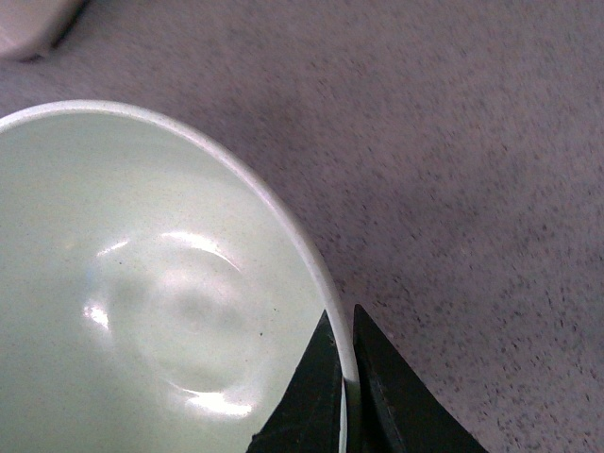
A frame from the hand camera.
### How far would I have to move to get from point column 67, row 269 to point column 500, row 381 in a straight line?
[1] 410 mm
[2] 229 mm
2

### How far would I have to move to get from point column 553, row 225 to point column 527, row 239 in a straight line?
19 mm

### How far would I have to move to get from point column 292, row 184 to point column 360, row 141 in a straight line?
[1] 104 mm
[2] 58 mm
[3] 33 mm
2

### Distance of point column 425, row 265 from camera < 580 mm?
[1] No
[2] Yes
2

### What's the distance from my viewpoint to point column 360, row 141?
[1] 269 mm
[2] 586 mm
1

### Tell me the distance from the viewpoint to point column 292, row 184.
[1] 398 mm
[2] 268 mm
[3] 590 mm
2

